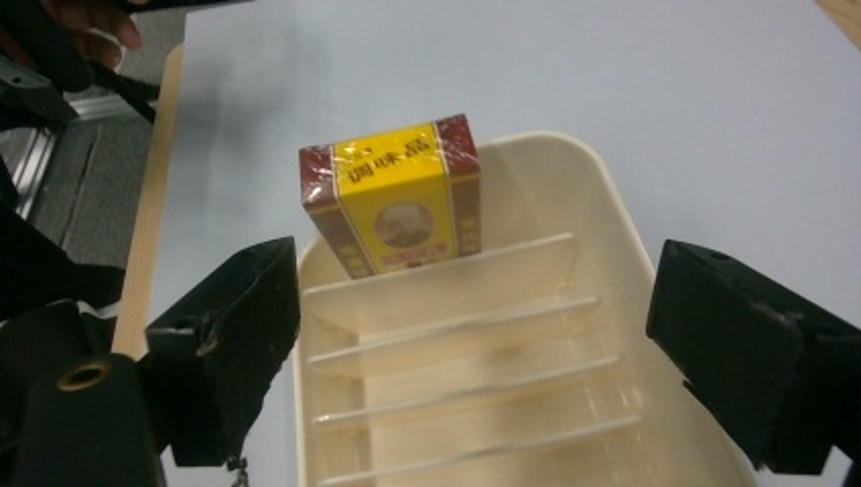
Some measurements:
> How wide is the box seen at column 390, row 183 from the gripper's point of view?
A grasp on the box seen at column 390, row 183 requires a jaw opening of about 5.7 centimetres.
